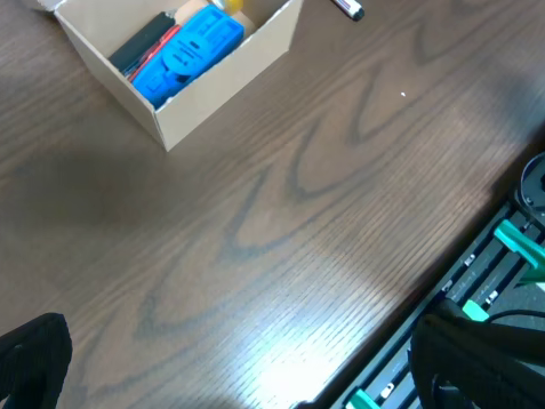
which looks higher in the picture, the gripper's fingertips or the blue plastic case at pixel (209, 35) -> the blue plastic case at pixel (209, 35)
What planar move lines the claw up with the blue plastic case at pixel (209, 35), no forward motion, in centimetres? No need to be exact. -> 3 to the left; 6 up
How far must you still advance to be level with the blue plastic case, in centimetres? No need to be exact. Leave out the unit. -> 38
